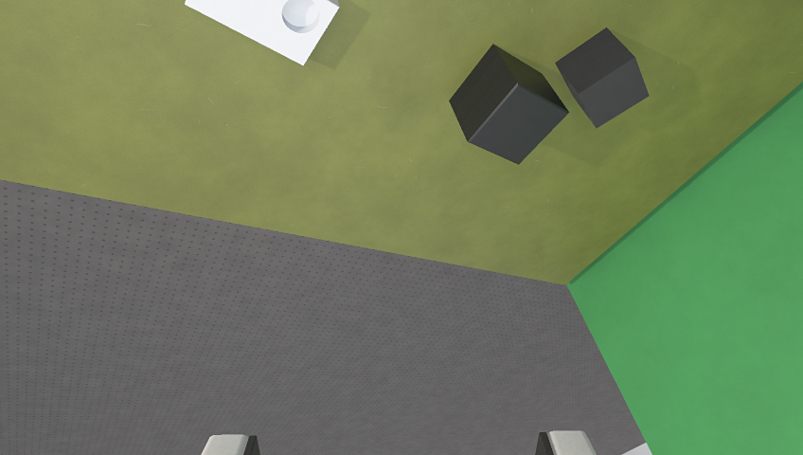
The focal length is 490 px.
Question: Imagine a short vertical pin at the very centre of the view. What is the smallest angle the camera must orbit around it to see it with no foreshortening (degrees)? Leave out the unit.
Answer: 40

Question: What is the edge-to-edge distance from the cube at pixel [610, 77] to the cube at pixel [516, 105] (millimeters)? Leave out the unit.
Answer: 12

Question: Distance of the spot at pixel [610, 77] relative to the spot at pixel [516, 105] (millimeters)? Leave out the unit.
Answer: 75

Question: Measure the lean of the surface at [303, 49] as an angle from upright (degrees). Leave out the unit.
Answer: 90

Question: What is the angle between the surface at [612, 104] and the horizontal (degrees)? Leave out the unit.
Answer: 0

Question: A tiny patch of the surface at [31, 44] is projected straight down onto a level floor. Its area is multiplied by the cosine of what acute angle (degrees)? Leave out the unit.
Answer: 0

